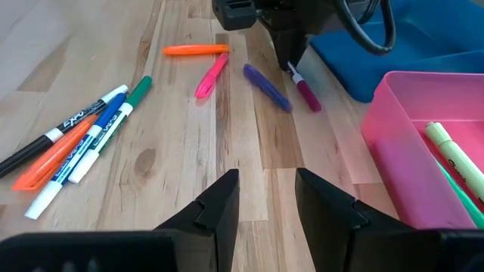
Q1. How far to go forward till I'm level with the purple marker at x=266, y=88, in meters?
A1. About 0.204 m, forward only.

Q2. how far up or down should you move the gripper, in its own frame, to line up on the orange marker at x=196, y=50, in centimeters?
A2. Go 4.8 cm up.

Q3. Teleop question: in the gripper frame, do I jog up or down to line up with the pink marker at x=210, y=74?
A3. Move the gripper up.

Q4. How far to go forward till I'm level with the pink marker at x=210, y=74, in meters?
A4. About 0.210 m, forward only.

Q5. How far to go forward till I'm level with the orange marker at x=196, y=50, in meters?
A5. About 0.247 m, forward only.

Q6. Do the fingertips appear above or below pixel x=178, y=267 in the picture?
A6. The fingertips appear above pixel x=178, y=267 in the picture.

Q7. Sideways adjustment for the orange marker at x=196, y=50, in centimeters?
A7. Roughly 7.8 cm left.

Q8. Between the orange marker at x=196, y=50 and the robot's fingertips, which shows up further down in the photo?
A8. In the photo, the robot's fingertips appear further down.

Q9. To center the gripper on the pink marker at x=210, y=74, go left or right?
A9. Left, that's it.

